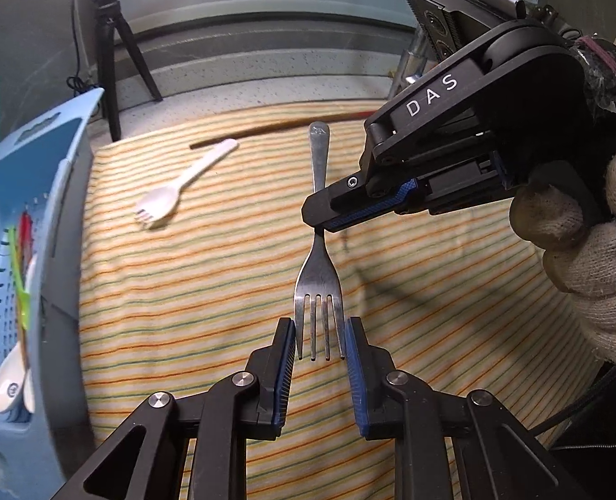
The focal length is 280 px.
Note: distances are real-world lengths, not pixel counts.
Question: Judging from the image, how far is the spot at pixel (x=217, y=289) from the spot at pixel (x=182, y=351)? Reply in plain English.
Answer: Approximately 4.3 cm.

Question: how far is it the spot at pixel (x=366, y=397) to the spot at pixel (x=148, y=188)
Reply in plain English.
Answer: They're about 21.3 cm apart.

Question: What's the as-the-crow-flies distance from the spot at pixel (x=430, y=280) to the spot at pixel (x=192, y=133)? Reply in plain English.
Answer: Straight line: 24.2 cm.

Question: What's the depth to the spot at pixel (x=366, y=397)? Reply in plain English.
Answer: It's about 7.2 cm away.

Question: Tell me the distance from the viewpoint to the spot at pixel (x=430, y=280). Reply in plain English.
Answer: It's 18.0 cm away.

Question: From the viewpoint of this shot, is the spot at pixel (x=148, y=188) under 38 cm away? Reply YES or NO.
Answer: YES.

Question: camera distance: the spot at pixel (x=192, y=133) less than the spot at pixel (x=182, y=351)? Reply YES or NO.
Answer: NO.

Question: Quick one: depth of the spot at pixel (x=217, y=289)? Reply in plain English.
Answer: 16.2 cm from the camera.

